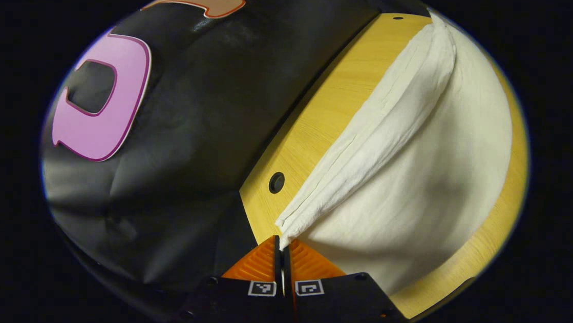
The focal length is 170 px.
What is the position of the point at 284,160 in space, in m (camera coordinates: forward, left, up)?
(0.406, 0.005, 0.002)

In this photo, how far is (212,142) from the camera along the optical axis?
33.2 centimetres

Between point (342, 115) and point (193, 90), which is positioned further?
point (342, 115)

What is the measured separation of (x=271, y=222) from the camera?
34.4 cm

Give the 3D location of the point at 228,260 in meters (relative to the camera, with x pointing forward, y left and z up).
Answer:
(0.481, 0.216, -0.420)

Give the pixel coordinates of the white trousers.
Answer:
(417, 173)

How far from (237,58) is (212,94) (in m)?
0.10

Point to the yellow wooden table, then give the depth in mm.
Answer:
(324, 111), 366 mm

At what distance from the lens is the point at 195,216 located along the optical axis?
0.39m

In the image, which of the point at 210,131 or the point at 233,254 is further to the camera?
the point at 233,254

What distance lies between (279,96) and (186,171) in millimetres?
300

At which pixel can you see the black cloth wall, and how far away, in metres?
(202, 106), 0.276 metres

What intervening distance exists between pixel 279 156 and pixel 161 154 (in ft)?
0.95

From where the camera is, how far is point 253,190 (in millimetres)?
454

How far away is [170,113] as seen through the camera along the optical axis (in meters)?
0.24

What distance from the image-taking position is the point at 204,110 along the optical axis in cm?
28.3

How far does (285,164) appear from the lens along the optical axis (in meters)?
0.40

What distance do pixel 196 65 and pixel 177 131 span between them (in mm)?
150

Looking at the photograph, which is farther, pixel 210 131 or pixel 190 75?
pixel 210 131

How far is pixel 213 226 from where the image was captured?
0.44 meters
